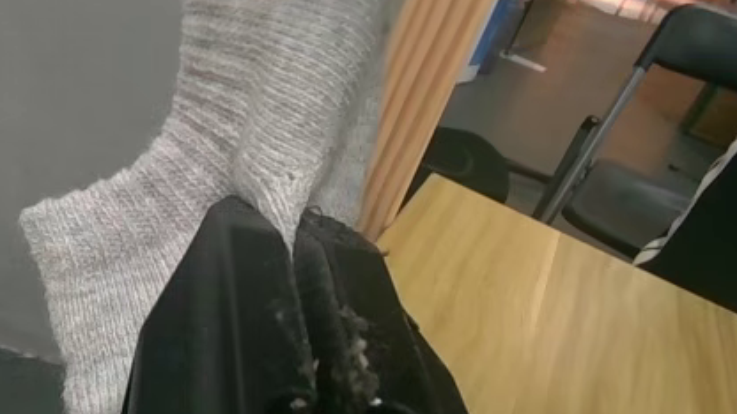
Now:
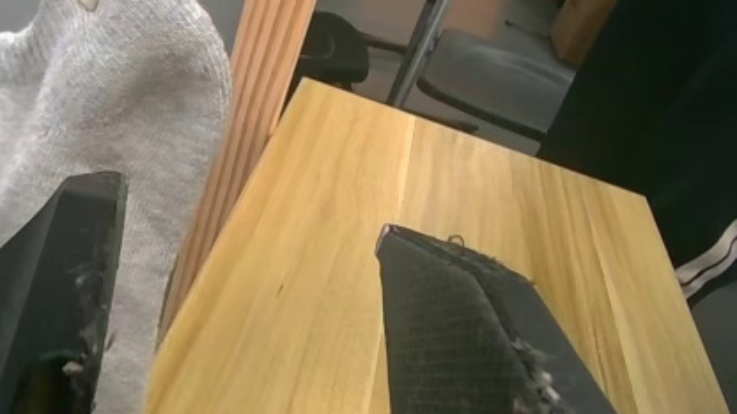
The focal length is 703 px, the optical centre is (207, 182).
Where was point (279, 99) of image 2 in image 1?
[400, 190]
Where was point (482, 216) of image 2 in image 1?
[638, 359]
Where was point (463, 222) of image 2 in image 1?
[612, 361]
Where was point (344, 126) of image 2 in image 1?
[474, 229]
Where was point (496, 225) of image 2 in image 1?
[657, 372]
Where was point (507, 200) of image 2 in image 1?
[671, 343]
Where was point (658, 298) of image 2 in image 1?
out of view
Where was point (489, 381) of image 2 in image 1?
on the gripper
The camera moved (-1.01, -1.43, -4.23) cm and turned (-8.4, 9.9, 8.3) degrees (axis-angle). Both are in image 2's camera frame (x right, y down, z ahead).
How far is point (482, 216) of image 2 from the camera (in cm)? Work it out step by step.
Same point in image 1: (638, 359)
Lens distortion: too large to triangulate
Depth ~ 42.6 cm
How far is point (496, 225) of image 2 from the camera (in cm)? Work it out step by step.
Same point in image 1: (657, 372)
Lens distortion: too large to triangulate
Depth ~ 42.0 cm
